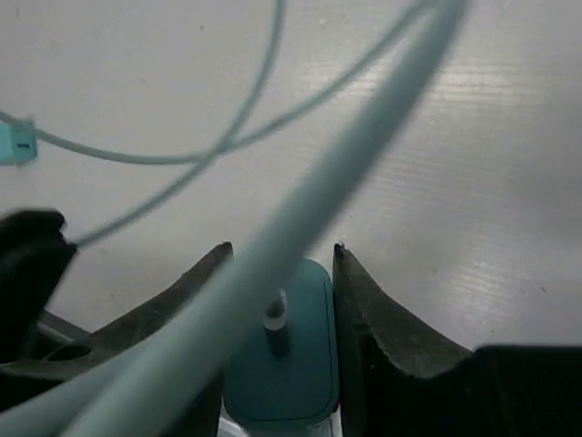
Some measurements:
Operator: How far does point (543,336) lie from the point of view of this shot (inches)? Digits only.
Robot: 10.5
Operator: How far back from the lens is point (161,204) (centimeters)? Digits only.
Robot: 42.8
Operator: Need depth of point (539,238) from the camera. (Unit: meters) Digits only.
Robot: 0.262
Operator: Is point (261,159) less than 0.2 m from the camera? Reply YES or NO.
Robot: NO.
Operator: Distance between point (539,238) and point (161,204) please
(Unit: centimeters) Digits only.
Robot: 28.8
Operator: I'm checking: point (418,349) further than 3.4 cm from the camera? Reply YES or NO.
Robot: YES.
